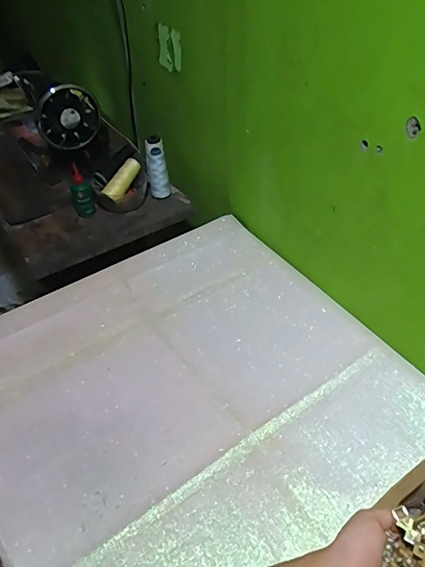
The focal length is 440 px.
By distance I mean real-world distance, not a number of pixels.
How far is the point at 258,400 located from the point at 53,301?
0.415 metres

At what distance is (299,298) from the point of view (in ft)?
2.607

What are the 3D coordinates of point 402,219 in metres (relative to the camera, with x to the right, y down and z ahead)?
(0.255, -0.085, 0.592)

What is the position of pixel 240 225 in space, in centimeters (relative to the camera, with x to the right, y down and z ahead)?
(5.9, -12.2, 93.5)

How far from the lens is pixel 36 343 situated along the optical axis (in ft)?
2.445

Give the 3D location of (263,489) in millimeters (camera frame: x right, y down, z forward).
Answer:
(64, 262, 564)

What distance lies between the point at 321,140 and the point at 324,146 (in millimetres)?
10

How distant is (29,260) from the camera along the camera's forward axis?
0.914 meters

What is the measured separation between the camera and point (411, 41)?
1.601ft

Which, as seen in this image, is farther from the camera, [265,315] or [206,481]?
[265,315]

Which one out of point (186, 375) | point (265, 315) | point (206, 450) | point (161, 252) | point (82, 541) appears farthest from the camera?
point (161, 252)

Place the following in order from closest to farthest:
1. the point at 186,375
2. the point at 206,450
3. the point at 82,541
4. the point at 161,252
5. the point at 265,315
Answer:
the point at 82,541 < the point at 206,450 < the point at 186,375 < the point at 265,315 < the point at 161,252

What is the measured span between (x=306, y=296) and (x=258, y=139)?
0.300 meters

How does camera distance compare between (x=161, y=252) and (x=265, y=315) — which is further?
(x=161, y=252)

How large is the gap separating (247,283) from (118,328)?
0.247 m

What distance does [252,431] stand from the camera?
617 millimetres

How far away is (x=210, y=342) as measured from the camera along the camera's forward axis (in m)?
0.719

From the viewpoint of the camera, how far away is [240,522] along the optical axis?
1.763ft

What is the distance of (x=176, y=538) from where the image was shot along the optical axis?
1.727 ft

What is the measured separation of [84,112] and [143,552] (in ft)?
2.861

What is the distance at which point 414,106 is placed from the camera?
512mm

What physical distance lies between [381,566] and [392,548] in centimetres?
2.1

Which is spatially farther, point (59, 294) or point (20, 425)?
point (59, 294)
